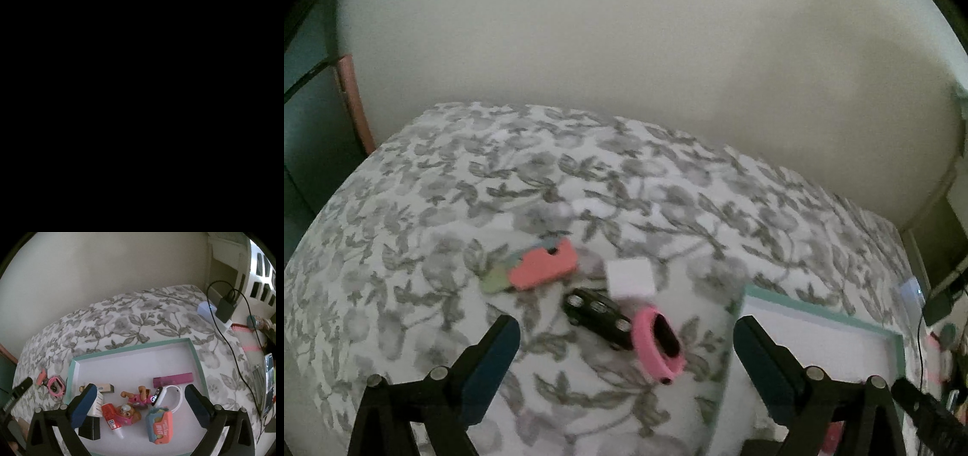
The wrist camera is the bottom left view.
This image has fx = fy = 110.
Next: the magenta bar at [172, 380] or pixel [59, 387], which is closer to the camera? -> the magenta bar at [172, 380]
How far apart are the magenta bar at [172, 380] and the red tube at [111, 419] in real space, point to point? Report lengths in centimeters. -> 13.6 centimeters
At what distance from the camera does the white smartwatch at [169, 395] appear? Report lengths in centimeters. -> 18.6 centimeters
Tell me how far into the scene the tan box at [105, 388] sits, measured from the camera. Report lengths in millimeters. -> 194 millimeters
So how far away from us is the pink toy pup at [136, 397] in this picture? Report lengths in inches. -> 6.7 inches
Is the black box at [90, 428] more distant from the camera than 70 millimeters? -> yes
